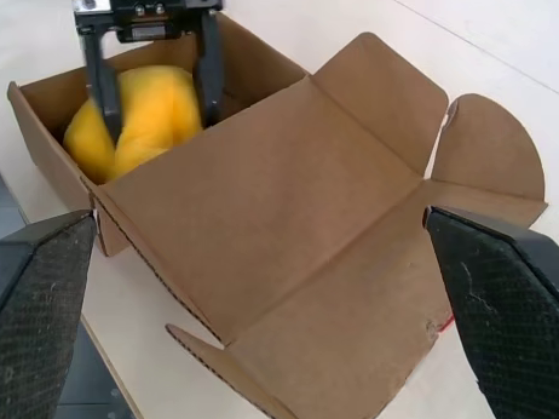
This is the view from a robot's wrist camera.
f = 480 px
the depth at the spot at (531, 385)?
2.8 inches, roughly.

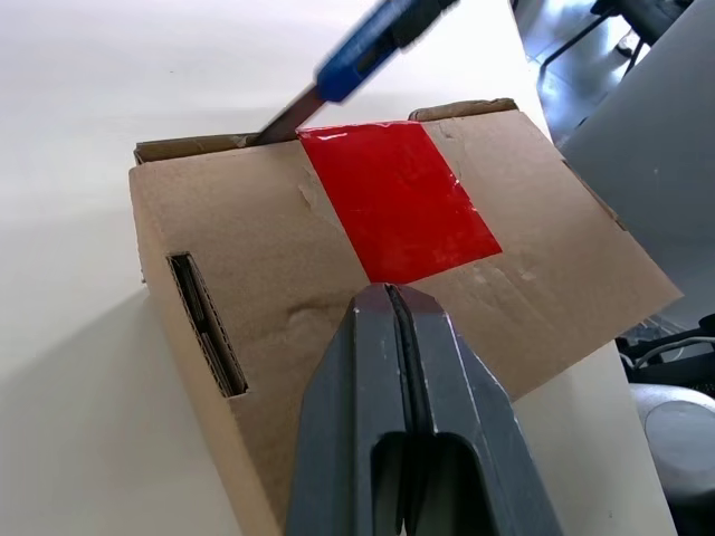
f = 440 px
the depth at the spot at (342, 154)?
4.9 inches, roughly.

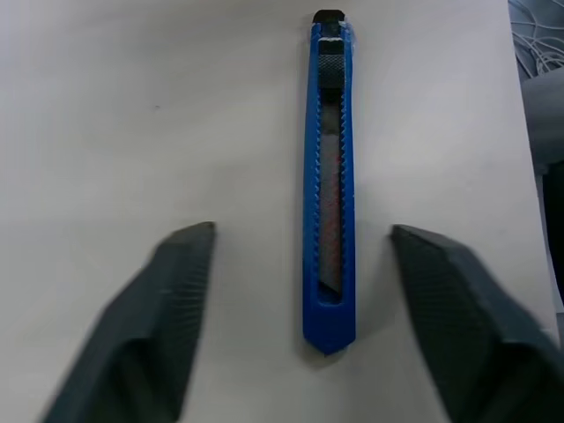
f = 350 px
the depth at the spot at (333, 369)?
3.4 inches, roughly.

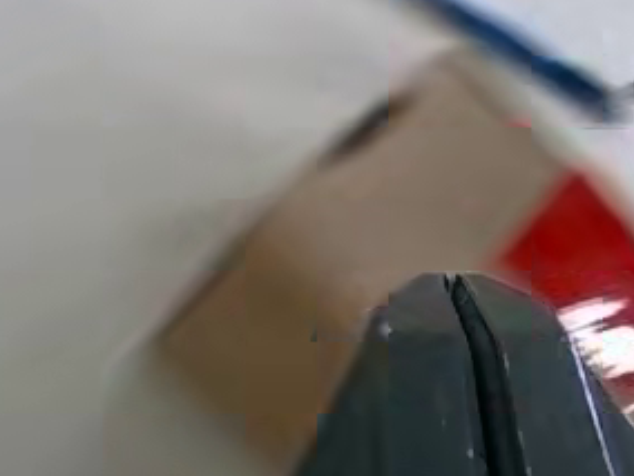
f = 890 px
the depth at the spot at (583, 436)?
2.5 inches, roughly.

